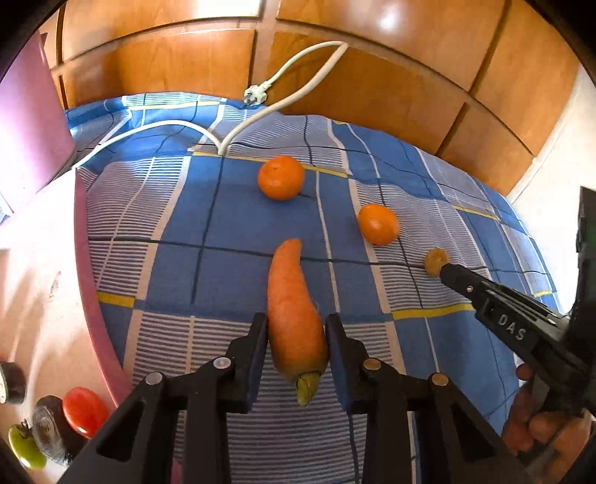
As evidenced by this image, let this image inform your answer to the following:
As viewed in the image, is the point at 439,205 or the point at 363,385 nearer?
the point at 363,385

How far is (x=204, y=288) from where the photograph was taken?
13.5 cm

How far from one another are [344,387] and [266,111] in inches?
7.67

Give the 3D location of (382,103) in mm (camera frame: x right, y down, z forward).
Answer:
(143, -239, 319)

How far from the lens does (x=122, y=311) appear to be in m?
0.108

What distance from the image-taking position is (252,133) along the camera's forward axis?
25.7 cm

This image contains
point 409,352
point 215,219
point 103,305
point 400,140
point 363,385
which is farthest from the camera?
point 400,140

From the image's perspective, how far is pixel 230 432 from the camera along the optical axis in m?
0.084

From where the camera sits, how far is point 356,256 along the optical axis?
0.181m

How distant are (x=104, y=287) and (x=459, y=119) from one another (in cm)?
57.4

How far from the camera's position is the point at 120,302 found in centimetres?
11.1

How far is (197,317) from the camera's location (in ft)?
0.401

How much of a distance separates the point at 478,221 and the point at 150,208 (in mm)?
424

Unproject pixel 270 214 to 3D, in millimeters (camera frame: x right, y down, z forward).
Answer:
(-23, -23, 187)

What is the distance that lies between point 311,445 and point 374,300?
0.359 ft

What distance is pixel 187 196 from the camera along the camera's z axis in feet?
0.585

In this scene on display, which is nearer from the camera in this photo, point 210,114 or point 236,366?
point 236,366

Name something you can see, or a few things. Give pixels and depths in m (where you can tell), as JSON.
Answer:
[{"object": "red tomato", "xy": [85, 407]}, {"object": "carrot", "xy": [292, 306], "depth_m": 0.107}, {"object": "pink tray", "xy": [44, 283]}]
